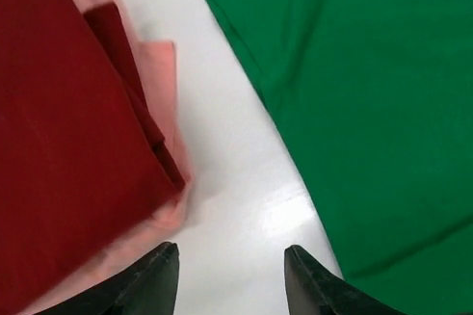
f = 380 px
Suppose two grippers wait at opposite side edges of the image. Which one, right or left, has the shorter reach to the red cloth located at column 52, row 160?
left
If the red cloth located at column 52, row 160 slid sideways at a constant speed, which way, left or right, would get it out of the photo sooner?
left
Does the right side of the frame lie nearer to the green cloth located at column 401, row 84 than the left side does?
yes
